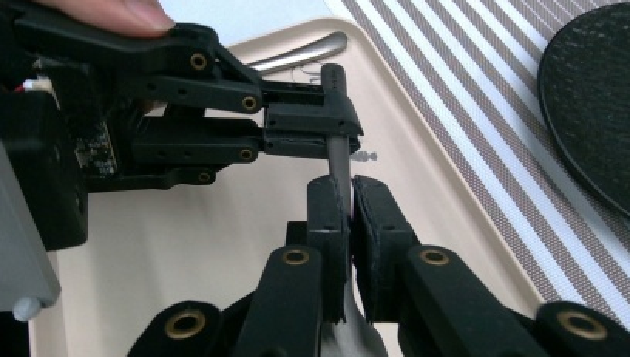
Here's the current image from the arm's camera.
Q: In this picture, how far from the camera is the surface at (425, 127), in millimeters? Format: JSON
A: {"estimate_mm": 233}
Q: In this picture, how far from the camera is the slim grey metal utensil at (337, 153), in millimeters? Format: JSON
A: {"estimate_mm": 116}
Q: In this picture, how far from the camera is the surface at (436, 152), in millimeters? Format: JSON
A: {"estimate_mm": 229}
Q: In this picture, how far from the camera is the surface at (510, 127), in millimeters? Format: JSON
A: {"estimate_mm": 245}
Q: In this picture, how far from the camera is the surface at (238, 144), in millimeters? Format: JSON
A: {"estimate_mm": 137}
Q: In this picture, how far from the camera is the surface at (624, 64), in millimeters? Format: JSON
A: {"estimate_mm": 251}
